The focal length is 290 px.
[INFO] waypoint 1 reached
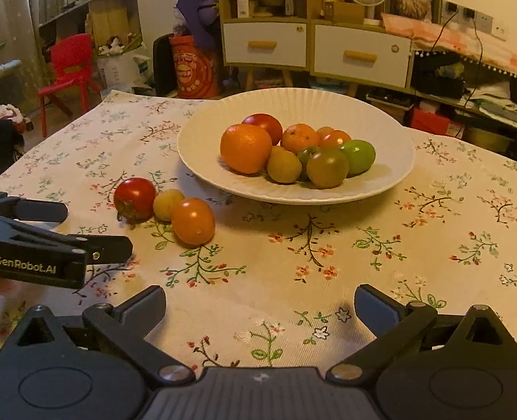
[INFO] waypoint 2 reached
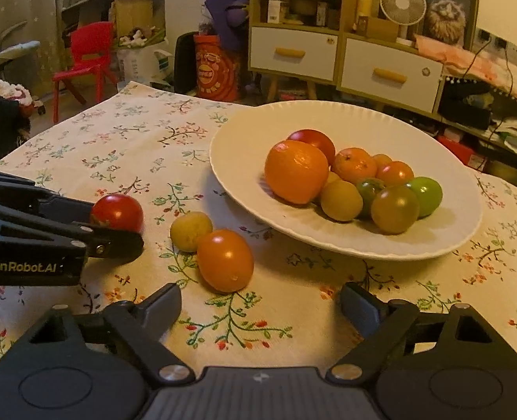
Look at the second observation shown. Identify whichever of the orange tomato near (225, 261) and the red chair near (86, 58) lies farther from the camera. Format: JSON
{"value": "red chair"}
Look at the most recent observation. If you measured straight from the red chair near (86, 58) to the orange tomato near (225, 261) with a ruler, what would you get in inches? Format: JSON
{"value_in": 67.8}
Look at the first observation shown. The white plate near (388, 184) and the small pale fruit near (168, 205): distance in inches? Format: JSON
{"value_in": 6.1}
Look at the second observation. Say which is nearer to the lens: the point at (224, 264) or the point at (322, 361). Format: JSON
{"value": "point at (322, 361)"}
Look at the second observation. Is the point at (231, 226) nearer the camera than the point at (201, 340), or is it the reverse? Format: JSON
{"value": "point at (201, 340)"}
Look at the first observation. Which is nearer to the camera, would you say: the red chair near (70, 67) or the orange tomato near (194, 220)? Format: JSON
{"value": "orange tomato"}
